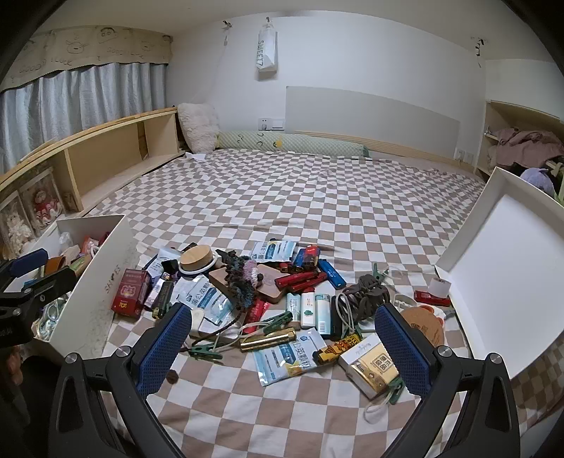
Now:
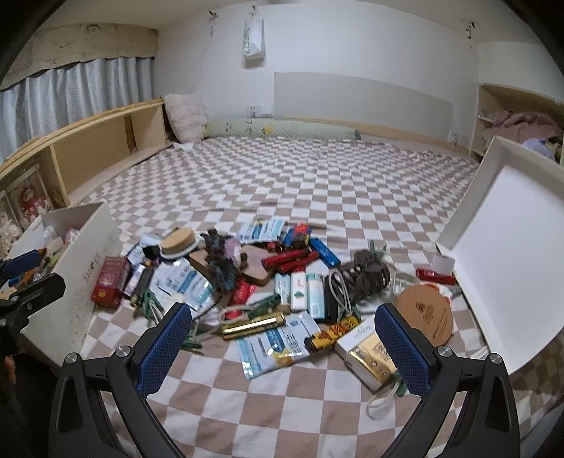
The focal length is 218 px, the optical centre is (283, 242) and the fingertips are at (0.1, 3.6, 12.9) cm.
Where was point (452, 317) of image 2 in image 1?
[443, 337]
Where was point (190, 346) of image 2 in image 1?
[210, 357]
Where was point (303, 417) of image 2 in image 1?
[310, 419]
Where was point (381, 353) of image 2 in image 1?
[378, 366]
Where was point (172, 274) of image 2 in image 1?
[192, 290]
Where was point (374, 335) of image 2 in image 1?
[372, 351]
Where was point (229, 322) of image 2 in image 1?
[247, 336]
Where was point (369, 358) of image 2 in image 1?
[368, 371]
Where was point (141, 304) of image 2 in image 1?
[163, 317]
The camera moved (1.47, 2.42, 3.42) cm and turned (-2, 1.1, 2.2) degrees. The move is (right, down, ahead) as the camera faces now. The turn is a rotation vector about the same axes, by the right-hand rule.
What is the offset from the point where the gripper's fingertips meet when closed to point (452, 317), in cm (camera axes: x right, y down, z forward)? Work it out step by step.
In image 1: (443, 337)
Lens distortion: too large to triangulate
Estimated depth ≈ 22.1 cm
Right of the camera ≈ 23.2 cm
Down from the camera ≈ 10.4 cm
From the fingertips = (right, down, depth) - fingertips = (23.2, 10.4, 22.1) - (0.1, 3.6, 12.9) = (23.1, 6.8, 9.2) cm
Between the fingers? no
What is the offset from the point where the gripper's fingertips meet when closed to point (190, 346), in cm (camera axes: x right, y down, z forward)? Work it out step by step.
In image 1: (210, 357)
Lens distortion: too large to triangulate
Estimated depth ≈ 22.5 cm
Right of the camera ≈ -11.3 cm
Down from the camera ≈ 12.7 cm
From the fingertips = (right, down, depth) - fingertips = (-11.3, 12.7, 22.5) - (0.1, 3.6, 12.9) = (-11.4, 9.1, 9.6) cm
Between the fingers? no
